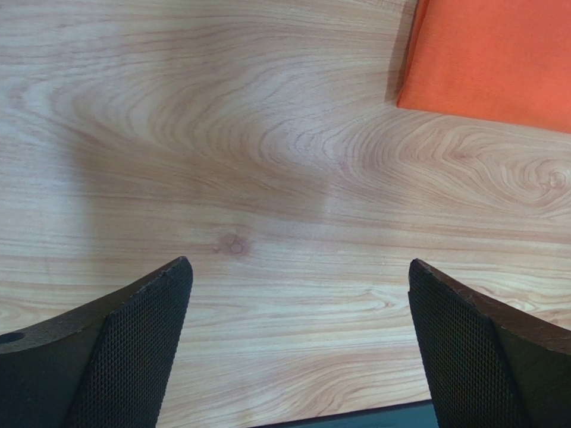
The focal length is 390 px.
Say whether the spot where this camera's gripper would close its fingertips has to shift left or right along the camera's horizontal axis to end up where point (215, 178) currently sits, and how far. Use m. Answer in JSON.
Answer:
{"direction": "left", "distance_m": 0.035}

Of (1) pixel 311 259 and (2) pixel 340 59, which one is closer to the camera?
(2) pixel 340 59

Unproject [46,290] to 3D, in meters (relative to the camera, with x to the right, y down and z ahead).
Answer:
(-0.098, 0.032, 0.162)

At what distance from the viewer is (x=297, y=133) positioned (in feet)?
0.561

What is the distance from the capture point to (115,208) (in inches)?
6.25

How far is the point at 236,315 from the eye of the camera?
194 millimetres

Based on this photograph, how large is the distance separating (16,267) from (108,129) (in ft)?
0.219

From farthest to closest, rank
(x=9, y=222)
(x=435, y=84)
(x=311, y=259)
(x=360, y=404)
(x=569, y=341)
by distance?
1. (x=360, y=404)
2. (x=311, y=259)
3. (x=435, y=84)
4. (x=9, y=222)
5. (x=569, y=341)

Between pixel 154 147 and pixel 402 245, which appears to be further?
pixel 402 245

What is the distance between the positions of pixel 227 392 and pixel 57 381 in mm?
156

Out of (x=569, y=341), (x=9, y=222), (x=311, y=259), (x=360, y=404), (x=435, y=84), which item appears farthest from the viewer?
(x=360, y=404)

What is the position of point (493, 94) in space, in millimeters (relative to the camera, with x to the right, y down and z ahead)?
(100, -58, 182)

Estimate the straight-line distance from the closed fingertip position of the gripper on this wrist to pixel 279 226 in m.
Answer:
0.039

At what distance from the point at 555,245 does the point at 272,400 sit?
213 millimetres

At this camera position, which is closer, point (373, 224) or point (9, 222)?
point (9, 222)

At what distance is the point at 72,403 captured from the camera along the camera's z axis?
0.242 ft

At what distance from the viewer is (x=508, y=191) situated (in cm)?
22.2

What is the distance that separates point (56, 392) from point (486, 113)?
20.3 cm

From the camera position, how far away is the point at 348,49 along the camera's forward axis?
0.541ft

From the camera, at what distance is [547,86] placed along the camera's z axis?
0.607ft

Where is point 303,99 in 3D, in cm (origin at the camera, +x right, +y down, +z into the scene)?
(0.8, -4.9, 16.7)

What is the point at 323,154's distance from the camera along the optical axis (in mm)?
178

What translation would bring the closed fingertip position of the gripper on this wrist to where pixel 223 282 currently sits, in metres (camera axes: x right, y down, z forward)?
(-0.035, 0.012, 0.036)

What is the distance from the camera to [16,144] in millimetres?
141

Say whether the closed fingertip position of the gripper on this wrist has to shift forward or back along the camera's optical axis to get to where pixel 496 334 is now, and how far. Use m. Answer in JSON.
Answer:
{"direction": "back", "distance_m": 0.069}

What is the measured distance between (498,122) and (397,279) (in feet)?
0.335

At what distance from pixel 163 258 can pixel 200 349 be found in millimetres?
55
